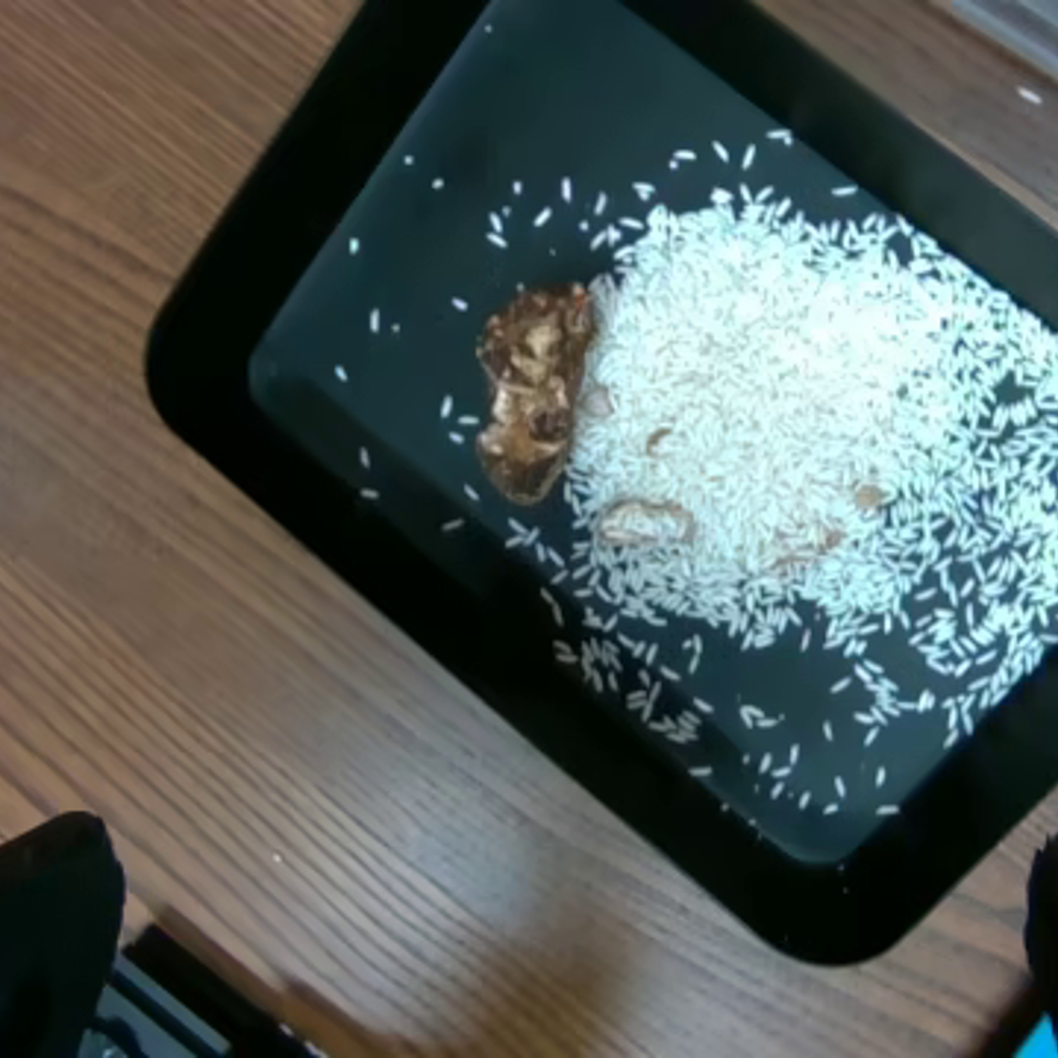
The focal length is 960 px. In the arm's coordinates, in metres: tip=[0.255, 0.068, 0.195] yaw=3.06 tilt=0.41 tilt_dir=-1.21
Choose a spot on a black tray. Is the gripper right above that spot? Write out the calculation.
Black tray: pixel (389, 171)
Where the gripper would land: (696, 587)
Gap right in the image ≈ -0.097 m
Gap up in the image ≈ 0.126 m
Image right, in the arm's axes = (cos(yaw), sin(yaw)) = (cos(3.06), sin(3.06)) = (-0.997, 0.082)
Image up, in the arm's axes = (-sin(yaw), cos(yaw)) = (-0.082, -0.997)
Move = gap right × image right + gap up × image up = -0.097 × (-0.997, 0.082) + 0.126 × (-0.082, -0.997) = (0.086, -0.134) m
Goal = tip + move = (0.255, 0.068) + (0.086, -0.134) = (0.341, -0.066) m
Length of the move = √(0.086² + (-0.134)²) = 0.159 m
Lined up (within 0.02 m)? 0.159 ≥ 0.02, so no
